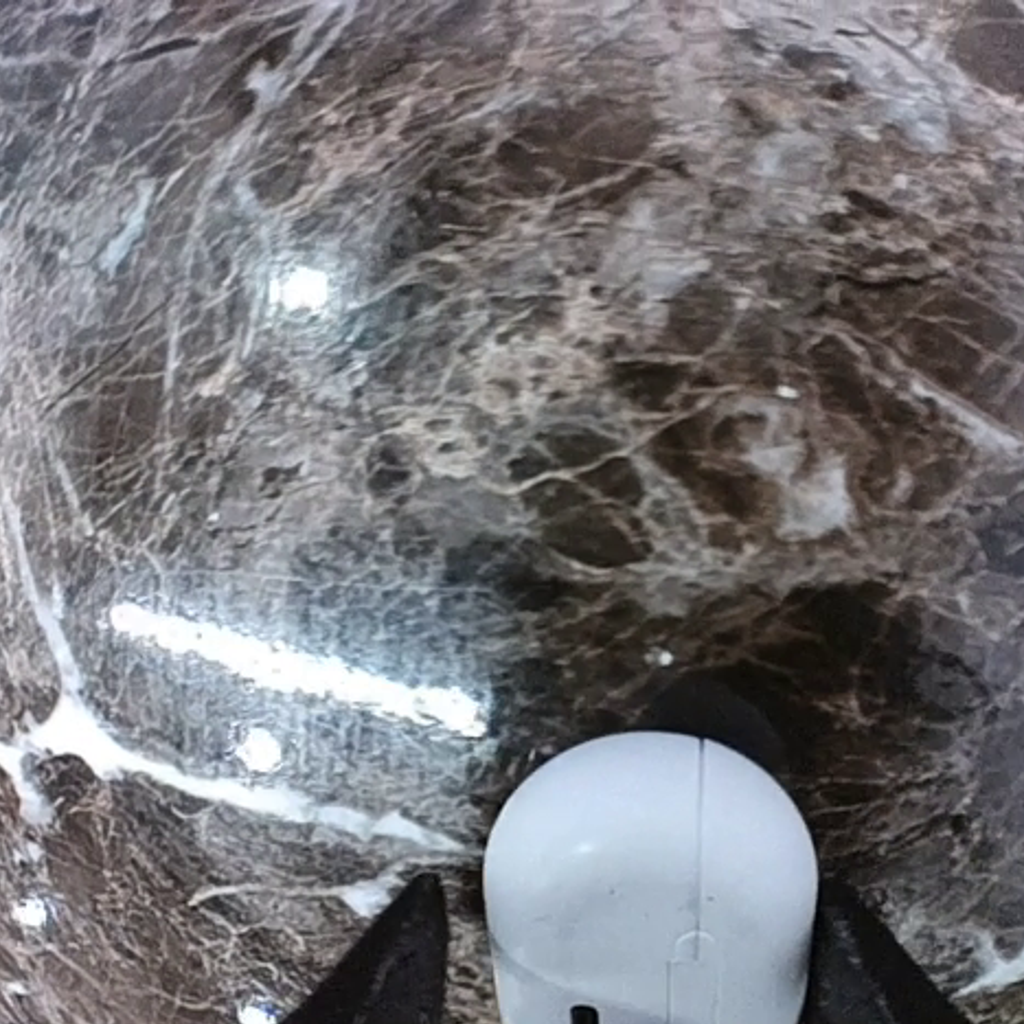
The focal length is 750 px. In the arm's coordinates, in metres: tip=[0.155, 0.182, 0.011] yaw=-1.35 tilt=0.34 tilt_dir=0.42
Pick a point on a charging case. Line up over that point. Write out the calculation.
Charging case: at (652, 878)
Going straight down, the gripper lands at: (622, 908)
Offset right in the image ≈ 0.004 m
Offset up in the image ≈ 0.015 m
Image right, in the arm's axes = (cos(yaw), sin(yaw)) = (cos(-1.35), sin(-1.35)) = (0.219, -0.976)
Image up, in the arm's axes = (-sin(yaw), cos(yaw)) = (0.976, 0.219)
Move = offset right · image right + offset up · image up = 0.004 · (0.219, -0.976) + 0.015 · (0.976, 0.219) = (0.016, -0.001) m
Target = tip + move = (0.155, 0.182) + (0.016, -0.001) = (0.171, 0.181) m
Length of the move = √(0.016² + (-0.001)²) = 0.016 m
Lined up before the move (within 0.02 m)? 0.016 < 0.02, so yes
